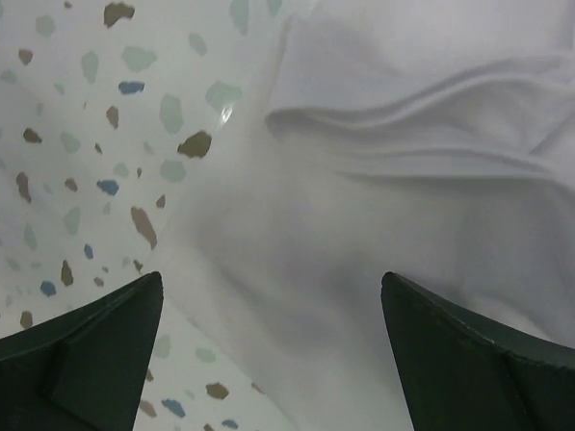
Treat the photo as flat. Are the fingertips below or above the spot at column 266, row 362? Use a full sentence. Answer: In the photo, the fingertips are above the spot at column 266, row 362.
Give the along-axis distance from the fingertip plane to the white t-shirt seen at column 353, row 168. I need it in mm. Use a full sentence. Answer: Measured along the approach axis, the fingertips are short of the white t-shirt seen at column 353, row 168 by 40 millimeters.
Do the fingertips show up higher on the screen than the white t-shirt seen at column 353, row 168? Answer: No.
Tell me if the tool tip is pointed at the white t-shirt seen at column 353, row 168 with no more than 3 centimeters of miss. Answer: no
